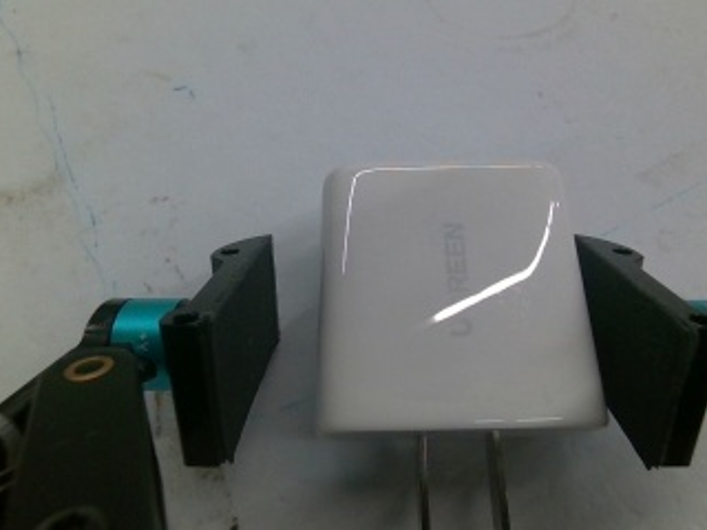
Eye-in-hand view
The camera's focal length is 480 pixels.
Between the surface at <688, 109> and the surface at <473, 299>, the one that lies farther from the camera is the surface at <688, 109>.
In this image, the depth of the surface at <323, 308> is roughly 0.075 m.
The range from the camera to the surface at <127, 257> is 0.118 m.
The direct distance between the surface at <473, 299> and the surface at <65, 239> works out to 0.102 m.
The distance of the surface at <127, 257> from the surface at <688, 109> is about 0.153 m.
